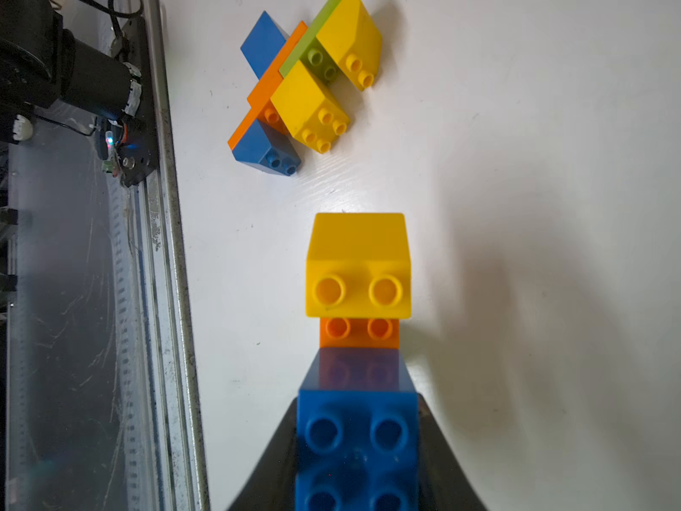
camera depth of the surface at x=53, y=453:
41.5 centimetres
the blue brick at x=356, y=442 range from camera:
7.2 centimetres
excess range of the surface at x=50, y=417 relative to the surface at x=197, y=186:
14.9 centimetres
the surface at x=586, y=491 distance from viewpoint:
12.8 centimetres
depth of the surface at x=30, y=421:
46.3 centimetres
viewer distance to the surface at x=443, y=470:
6.6 centimetres
